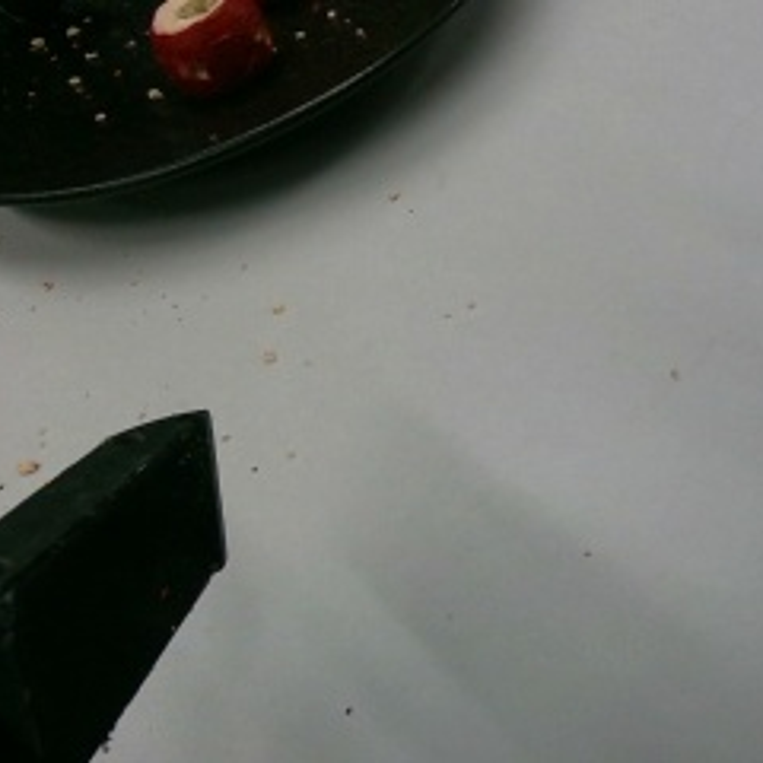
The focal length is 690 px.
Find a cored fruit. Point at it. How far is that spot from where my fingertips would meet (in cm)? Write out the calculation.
Where the fingertips would meet: at (542, 434), depth ≈ 11.2 cm
Cored fruit: at (211, 33), depth ≈ 17.4 cm
Forward = object depth − fingertip depth = 17.4 − 11.2 = 6.2 cm
Right of the fingertips ≈ -7.9 cm
Down from the fingertips ≈ -9.7 cm
Distance = √(forward² + right² + down²) = √(6.2² + (-7.9)² + (-9.7)²) = 14.0 cm
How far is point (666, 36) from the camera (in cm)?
17.8
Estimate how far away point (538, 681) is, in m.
0.10
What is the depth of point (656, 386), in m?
0.12
